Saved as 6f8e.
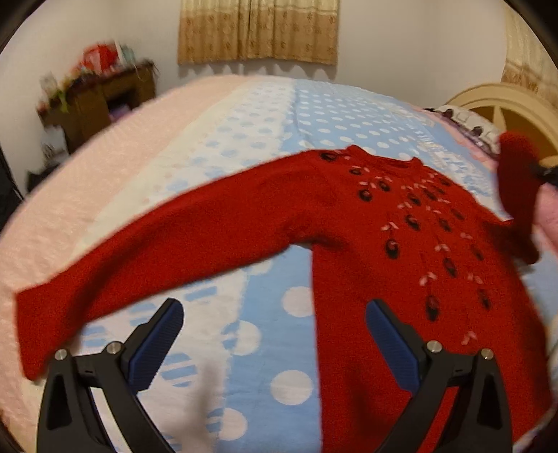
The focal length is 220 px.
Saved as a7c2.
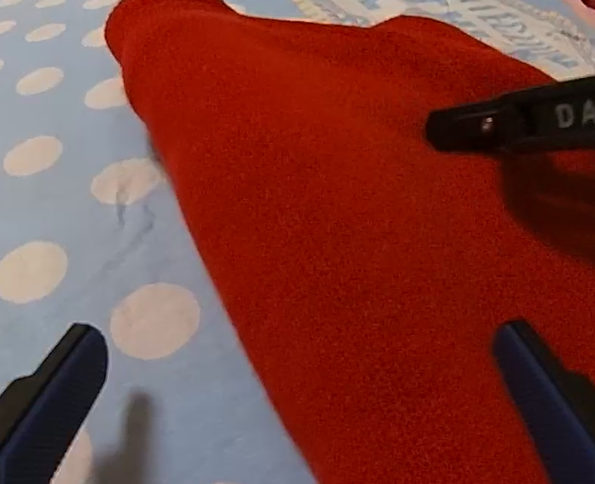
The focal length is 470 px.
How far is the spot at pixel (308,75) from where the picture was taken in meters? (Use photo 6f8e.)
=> 1.766m
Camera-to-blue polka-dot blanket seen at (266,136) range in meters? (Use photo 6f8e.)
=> 0.404m
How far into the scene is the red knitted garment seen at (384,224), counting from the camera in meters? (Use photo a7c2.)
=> 0.136m
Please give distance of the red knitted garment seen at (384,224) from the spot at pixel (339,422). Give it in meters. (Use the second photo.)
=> 0.060m
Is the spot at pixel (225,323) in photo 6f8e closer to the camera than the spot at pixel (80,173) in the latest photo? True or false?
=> True
